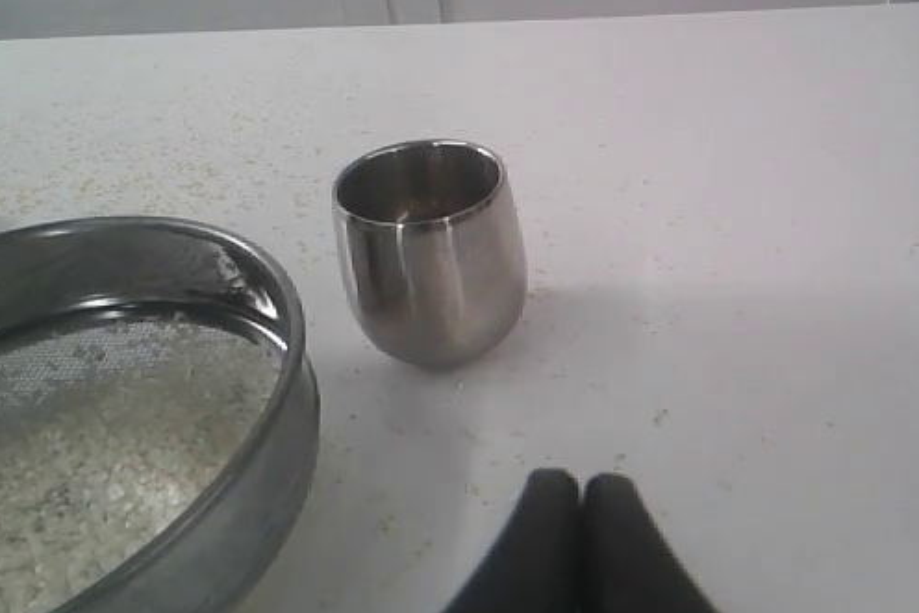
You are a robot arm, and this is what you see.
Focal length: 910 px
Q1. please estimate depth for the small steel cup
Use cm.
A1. approx. 35.1 centimeters

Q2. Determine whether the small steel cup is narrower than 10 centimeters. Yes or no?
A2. yes

